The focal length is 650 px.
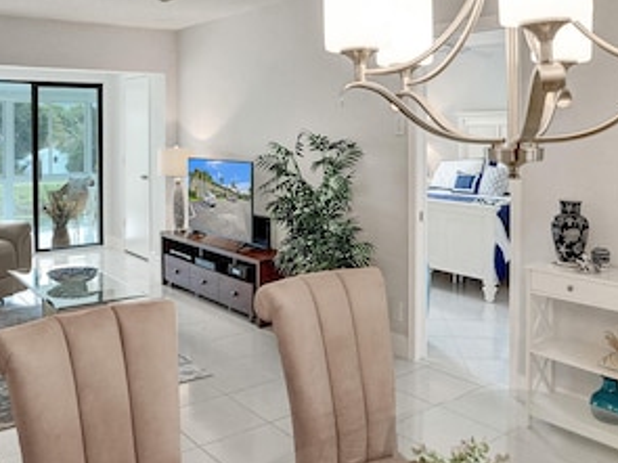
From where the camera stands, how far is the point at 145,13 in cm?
530

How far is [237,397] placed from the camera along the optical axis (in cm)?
379

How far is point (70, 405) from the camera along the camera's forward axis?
1517 millimetres

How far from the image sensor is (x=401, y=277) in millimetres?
4364

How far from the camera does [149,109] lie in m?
6.83

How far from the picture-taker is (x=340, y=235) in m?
4.36

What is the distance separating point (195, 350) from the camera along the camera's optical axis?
4.53 metres

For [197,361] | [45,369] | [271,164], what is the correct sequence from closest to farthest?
[45,369]
[197,361]
[271,164]

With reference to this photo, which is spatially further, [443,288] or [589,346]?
[443,288]

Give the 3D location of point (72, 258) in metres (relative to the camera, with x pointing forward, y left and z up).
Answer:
(7.74, 2.86, -0.31)

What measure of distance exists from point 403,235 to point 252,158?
5.86 feet

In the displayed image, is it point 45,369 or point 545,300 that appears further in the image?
point 545,300

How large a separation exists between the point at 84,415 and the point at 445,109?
623 centimetres

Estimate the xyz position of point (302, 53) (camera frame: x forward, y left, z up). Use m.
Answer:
(4.82, 0.05, 1.37)

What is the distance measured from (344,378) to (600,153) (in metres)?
1.97

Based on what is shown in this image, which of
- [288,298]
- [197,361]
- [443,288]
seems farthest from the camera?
[443,288]

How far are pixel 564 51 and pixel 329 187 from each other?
3.10 meters

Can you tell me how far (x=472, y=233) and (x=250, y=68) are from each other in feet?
8.01

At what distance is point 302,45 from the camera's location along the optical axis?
480cm

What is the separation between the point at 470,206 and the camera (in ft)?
19.1

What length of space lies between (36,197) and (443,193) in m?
4.91

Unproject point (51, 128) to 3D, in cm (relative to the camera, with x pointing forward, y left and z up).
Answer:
(783, 325, 129)

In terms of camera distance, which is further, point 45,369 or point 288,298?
point 288,298
